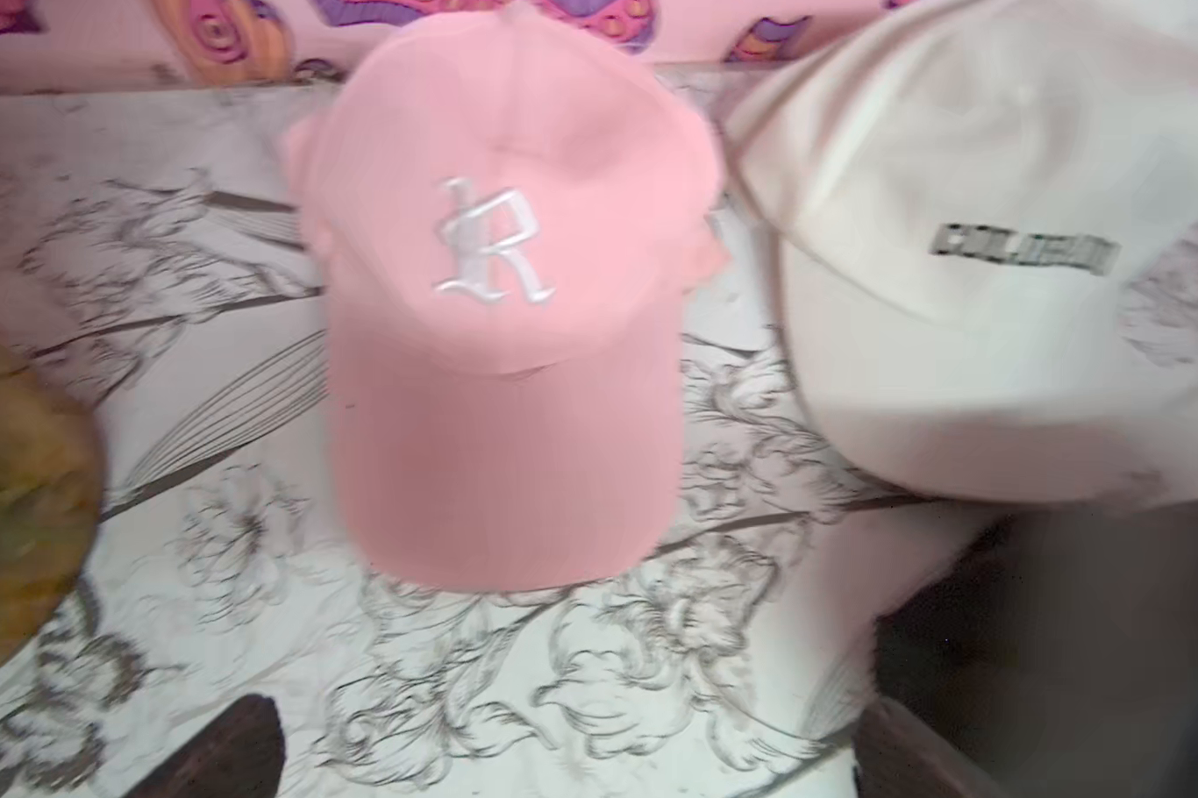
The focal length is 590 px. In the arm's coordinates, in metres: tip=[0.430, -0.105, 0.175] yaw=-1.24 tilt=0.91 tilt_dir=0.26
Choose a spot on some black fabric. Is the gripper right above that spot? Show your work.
Black fabric: pixel (1180, 668)
Spot straight below the gripper: (534, 708)
Offset right in the picture ≈ 0.185 m
Offset up in the picture ≈ 0.010 m
Picture right, in the arm's axes = (cos(yaw), sin(yaw)) = (cos(-1.24), sin(-1.24)) = (0.325, -0.946)
Picture up, in the arm's axes = (-sin(yaw), cos(yaw)) = (0.946, 0.325)
Move = offset right × picture right + offset up × picture up = 0.185 × (0.325, -0.946) + 0.010 × (0.946, 0.325) = (0.070, -0.172) m
New position = tip + move = (0.430, -0.105) + (0.070, -0.172) = (0.500, -0.277) m
Length of the move = √(0.070² + (-0.172)²) = 0.186 m
Lined up (within 0.02 m)? 0.186 ≥ 0.02, so no
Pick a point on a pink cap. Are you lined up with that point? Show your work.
Pink cap: pixel (507, 175)
Spot straight below the gripper: (534, 708)
Offset right in the picture ≈ -0.016 m
Offset up in the picture ≈ 0.156 m
Picture right, in the arm's axes = (cos(yaw), sin(yaw)) = (cos(-1.24), sin(-1.24)) = (0.325, -0.946)
Picture up, in the arm's axes = (-sin(yaw), cos(yaw)) = (0.946, 0.325)
Move = offset right × picture right + offset up × picture up = -0.016 × (0.325, -0.946) + 0.156 × (0.946, 0.325) = (0.142, 0.066) m
New position = tip + move = (0.430, -0.105) + (0.142, 0.066) = (0.572, -0.039) m
Length of the move = √(0.142² + 0.066²) = 0.157 m
Lined up (within 0.02 m)? 0.157 ≥ 0.02, so no
